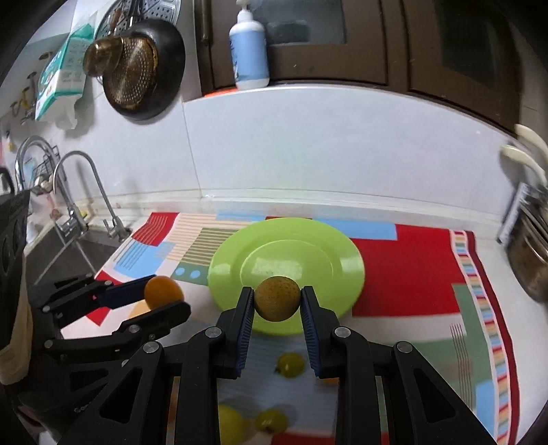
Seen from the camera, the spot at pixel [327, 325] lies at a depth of 8.4 centimetres.
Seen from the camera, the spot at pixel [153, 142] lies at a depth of 36.2 centimetres.
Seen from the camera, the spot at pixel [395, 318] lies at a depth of 22.3 centimetres.
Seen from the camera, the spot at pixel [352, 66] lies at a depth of 26.8 centimetres.
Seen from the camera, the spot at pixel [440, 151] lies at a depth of 26.4 centimetres.
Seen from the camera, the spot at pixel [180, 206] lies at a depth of 43.6 centimetres.
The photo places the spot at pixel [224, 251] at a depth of 32.1 centimetres.
